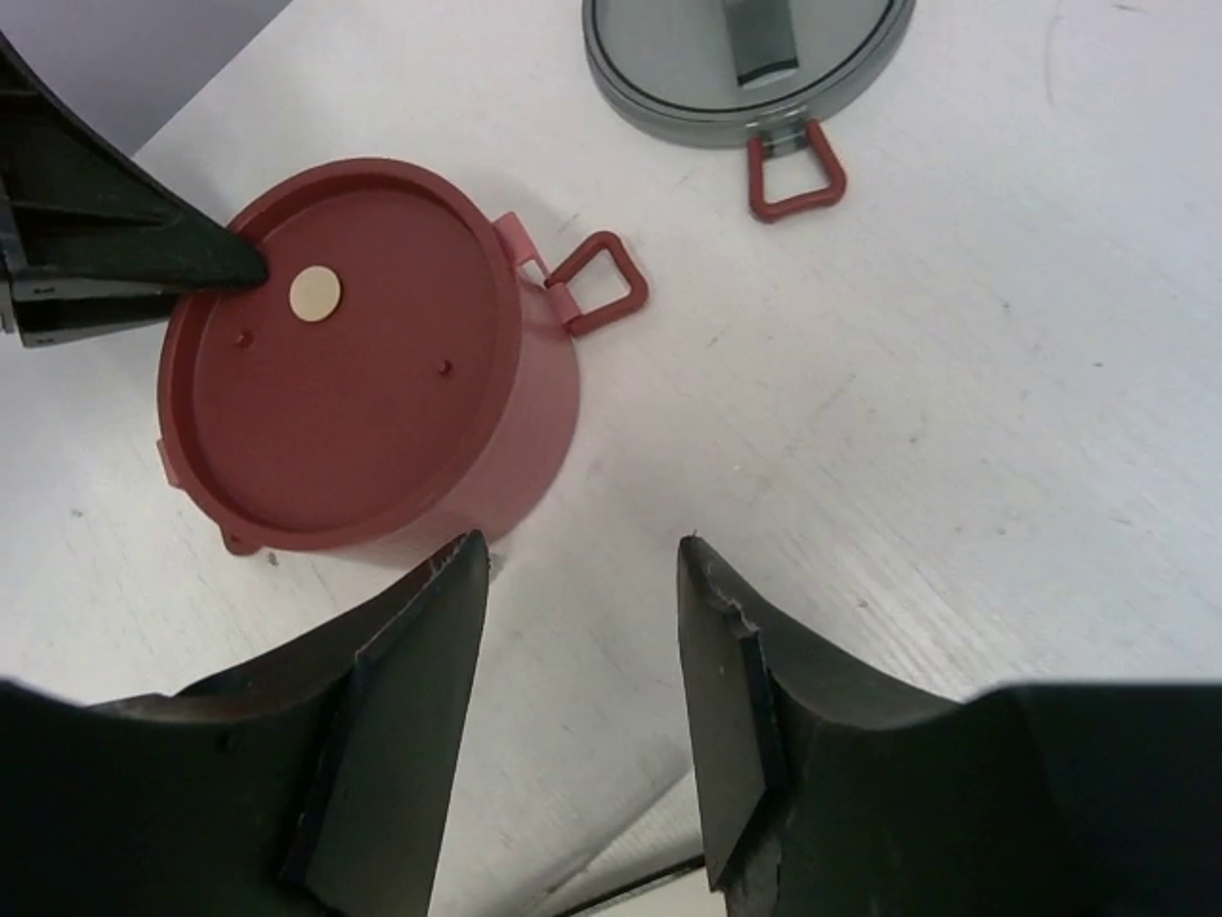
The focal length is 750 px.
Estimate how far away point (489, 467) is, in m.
0.248
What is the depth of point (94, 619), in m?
0.350
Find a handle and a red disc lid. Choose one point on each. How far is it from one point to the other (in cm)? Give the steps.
Handle: at (579, 323), depth ≈ 30.8 cm
Red disc lid: at (312, 434), depth ≈ 26.7 cm
Difference across the image ≈ 10.5 cm
Depth difference = 30.8 − 26.7 = 4.1 cm
Total distance = √(difference across the image² + depth difference²) = √(10.5² + 4.1²) = 11.3 cm
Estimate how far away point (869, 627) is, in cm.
26.2
